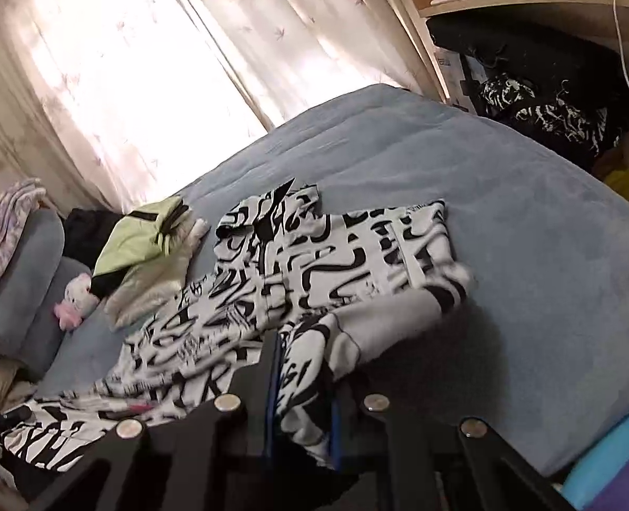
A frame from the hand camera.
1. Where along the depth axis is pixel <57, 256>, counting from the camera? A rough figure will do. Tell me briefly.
Pixel <57, 256> is at a depth of 98 cm.
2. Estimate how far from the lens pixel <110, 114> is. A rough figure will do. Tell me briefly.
Along the camera's viewing axis, pixel <110, 114> is 127 cm out.
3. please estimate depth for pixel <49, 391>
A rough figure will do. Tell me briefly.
From the viewpoint of this photo, pixel <49, 391> is 67 cm away.
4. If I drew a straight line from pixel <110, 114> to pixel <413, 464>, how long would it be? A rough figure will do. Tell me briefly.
Pixel <110, 114> and pixel <413, 464> sit about 176 cm from each other.
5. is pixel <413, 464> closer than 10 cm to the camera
yes
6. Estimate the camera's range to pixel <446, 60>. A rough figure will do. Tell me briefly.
In camera coordinates, pixel <446, 60> has a depth of 110 cm.
